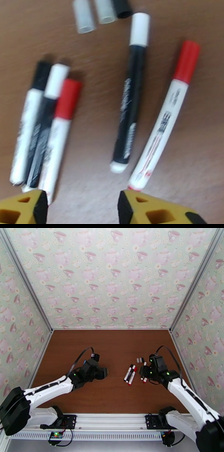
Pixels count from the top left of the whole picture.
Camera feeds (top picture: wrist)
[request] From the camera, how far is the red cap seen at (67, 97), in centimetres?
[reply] 18.5 centimetres
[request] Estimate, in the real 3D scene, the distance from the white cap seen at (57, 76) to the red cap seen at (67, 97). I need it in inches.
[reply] 0.9 inches
